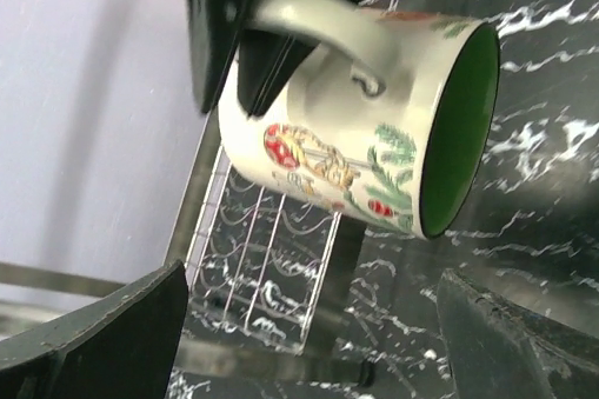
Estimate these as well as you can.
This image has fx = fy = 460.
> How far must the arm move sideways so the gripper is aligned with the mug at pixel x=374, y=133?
Roughly 0.025 metres to the right for the mug at pixel x=374, y=133.
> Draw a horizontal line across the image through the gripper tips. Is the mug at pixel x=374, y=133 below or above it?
In the image, the mug at pixel x=374, y=133 is above the gripper tips.
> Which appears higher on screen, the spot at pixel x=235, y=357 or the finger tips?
The finger tips are higher in the photo.
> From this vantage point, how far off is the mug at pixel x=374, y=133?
About 0.186 metres from the camera.
